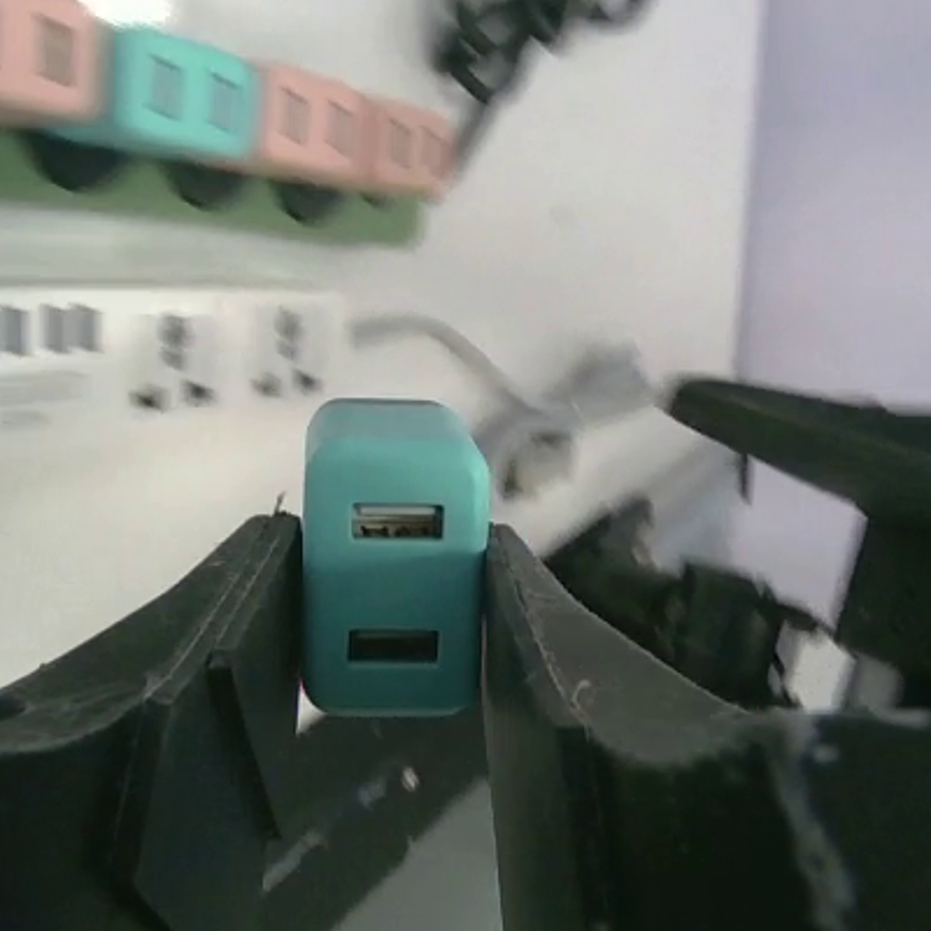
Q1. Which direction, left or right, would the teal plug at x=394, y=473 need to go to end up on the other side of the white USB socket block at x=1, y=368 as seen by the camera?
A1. left

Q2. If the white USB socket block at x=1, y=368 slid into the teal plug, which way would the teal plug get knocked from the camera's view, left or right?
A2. right

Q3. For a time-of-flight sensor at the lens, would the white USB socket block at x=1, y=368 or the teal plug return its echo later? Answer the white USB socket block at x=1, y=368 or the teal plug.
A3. the white USB socket block

